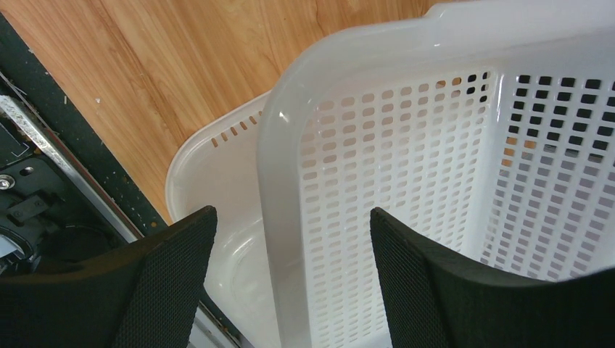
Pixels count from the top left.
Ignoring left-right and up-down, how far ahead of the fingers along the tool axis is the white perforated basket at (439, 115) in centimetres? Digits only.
11.8
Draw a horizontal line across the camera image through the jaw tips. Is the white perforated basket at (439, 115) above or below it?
above
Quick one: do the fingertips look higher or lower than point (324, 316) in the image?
higher
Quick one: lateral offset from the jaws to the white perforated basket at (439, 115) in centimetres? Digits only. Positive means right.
11.5
